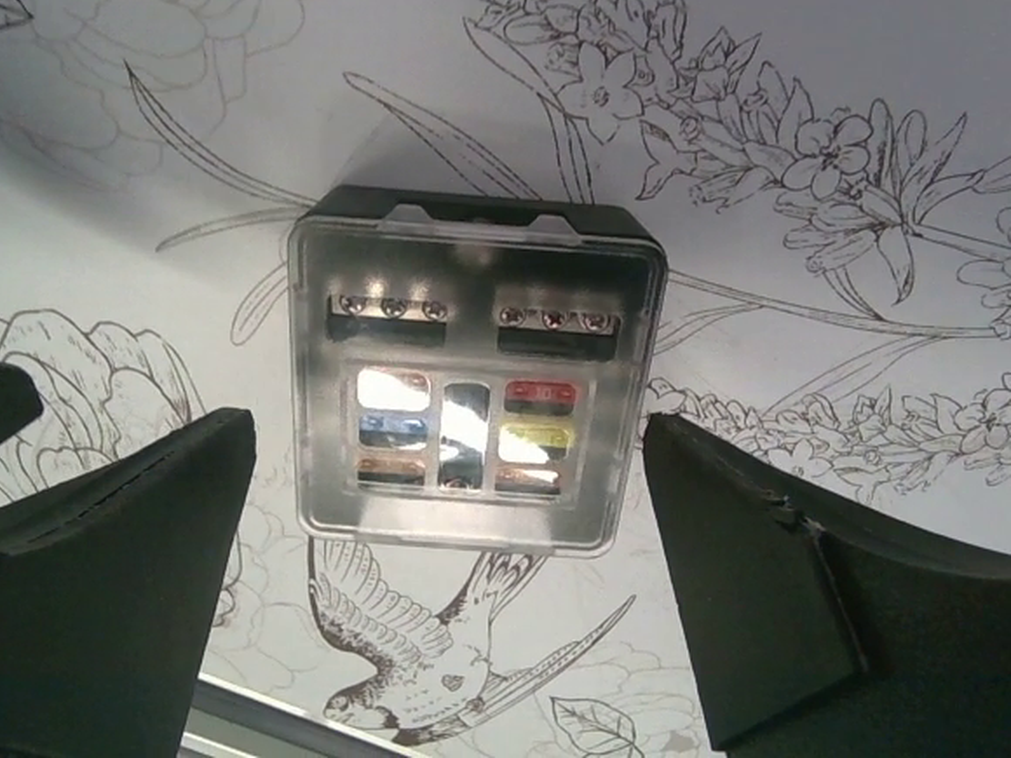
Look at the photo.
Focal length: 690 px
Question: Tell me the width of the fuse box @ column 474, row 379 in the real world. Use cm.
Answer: About 8.4 centimeters, judging by the image.

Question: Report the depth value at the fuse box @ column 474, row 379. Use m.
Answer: Around 0.164 meters.

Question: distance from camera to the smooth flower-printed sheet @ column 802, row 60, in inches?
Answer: 6.6 inches, roughly.

